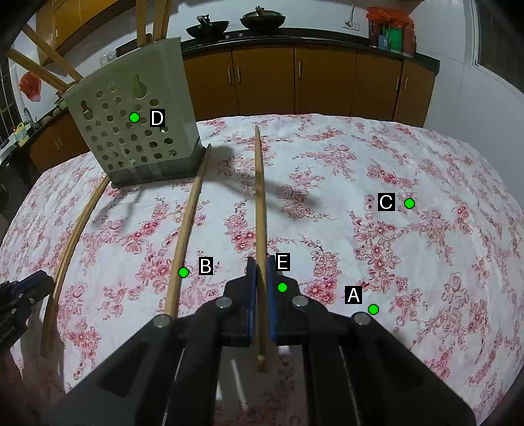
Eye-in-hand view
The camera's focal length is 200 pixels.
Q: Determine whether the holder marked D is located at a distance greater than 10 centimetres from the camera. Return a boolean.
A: true
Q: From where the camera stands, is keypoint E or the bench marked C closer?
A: keypoint E
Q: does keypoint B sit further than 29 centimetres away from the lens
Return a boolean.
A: false
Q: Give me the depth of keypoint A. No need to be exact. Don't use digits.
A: ten centimetres
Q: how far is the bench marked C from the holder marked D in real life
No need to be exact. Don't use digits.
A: twenty-eight centimetres
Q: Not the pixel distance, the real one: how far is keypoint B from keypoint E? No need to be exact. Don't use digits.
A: eight centimetres
